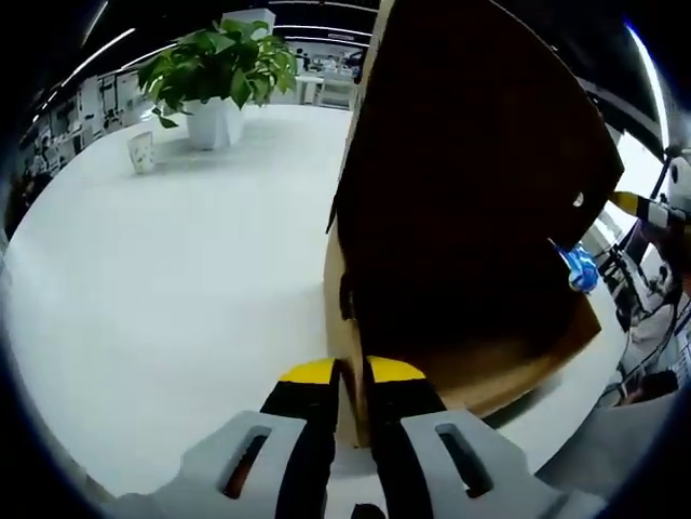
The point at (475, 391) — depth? Depth: 14.7 cm.
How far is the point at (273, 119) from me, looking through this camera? Around 61.1 cm.
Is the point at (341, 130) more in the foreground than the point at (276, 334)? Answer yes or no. No.
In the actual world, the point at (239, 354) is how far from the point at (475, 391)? The distance is about 20.0 cm.
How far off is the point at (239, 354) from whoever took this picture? 15.7 cm, roughly.
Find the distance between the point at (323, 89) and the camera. That's 236.9 cm.
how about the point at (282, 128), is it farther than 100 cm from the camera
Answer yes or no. No.
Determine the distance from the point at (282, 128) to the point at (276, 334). About 58.2 cm, straight-line.
